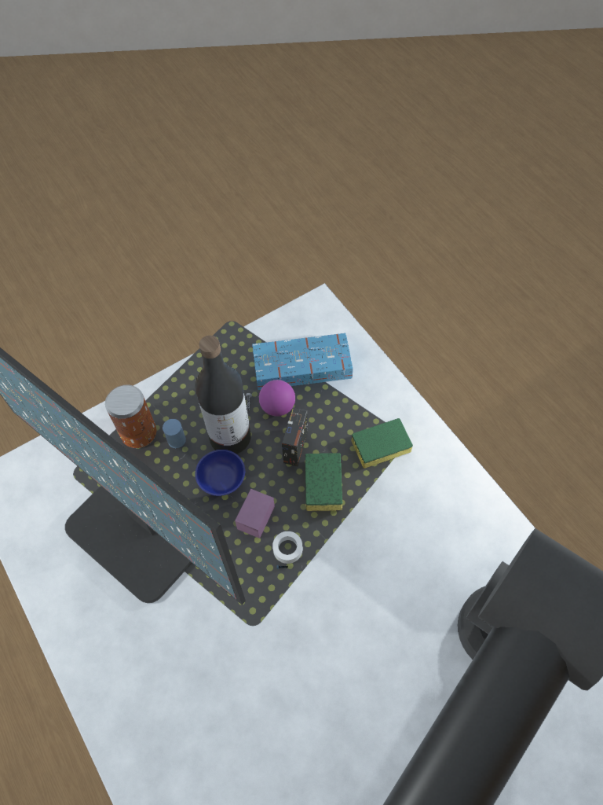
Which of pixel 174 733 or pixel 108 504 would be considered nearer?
pixel 174 733

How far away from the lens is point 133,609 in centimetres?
118.2

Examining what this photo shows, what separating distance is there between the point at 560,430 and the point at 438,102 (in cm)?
162.0

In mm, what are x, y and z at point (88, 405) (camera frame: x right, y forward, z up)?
(-715, 2440, -9)

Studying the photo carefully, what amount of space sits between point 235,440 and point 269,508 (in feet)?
0.44

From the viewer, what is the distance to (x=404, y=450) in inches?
50.91

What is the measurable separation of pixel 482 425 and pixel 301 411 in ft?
4.13

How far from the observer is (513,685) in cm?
62.5

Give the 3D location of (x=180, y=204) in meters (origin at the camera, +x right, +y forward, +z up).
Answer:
(-0.481, 2.887, 0.787)

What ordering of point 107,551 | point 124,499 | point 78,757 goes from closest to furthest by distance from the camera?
point 124,499, point 107,551, point 78,757

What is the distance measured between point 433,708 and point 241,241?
2044 millimetres

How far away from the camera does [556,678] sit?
62.8 cm

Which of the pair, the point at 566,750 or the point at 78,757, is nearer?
the point at 566,750

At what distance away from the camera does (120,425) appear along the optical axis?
4.093 ft

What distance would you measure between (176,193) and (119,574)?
2.06 meters

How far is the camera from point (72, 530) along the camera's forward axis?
124.0 centimetres

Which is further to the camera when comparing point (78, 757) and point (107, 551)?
point (78, 757)

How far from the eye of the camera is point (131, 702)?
111.2cm

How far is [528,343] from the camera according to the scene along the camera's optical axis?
2.53 m

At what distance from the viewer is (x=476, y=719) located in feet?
2.05

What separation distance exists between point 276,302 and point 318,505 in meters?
1.50

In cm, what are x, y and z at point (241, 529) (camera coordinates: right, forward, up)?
(-10.2, 123.7, -21.6)

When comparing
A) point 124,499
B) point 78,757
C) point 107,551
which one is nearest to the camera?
point 124,499
